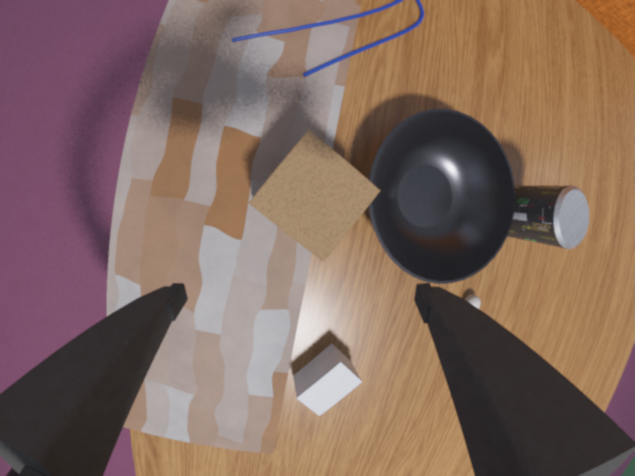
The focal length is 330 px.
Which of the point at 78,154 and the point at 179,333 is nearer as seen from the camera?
the point at 179,333

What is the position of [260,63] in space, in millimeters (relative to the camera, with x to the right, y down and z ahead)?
(-61, -188, 312)

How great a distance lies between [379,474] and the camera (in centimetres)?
41.0

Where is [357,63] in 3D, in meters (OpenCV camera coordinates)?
(0.045, -0.197, 0.329)

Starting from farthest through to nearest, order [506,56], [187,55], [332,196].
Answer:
[506,56] > [187,55] > [332,196]

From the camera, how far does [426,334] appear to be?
38.5 centimetres

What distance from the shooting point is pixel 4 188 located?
0.784 meters

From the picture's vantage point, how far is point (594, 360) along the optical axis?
472 mm

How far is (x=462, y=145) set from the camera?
33.3cm

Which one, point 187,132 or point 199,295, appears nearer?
point 187,132

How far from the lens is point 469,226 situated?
0.354 m

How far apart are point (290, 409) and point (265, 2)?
0.490 meters

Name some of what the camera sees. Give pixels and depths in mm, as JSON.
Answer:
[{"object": "can", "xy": [550, 215], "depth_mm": 265}, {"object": "block", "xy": [325, 380], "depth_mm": 320}, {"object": "bowl", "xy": [442, 196], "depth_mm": 360}, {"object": "box", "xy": [315, 196], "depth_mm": 247}]

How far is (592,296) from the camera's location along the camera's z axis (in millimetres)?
440

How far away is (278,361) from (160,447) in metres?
0.226

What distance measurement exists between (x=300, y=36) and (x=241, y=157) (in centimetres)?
15.3

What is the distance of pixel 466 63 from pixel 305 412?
492 millimetres

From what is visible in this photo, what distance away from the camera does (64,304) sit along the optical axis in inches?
34.53
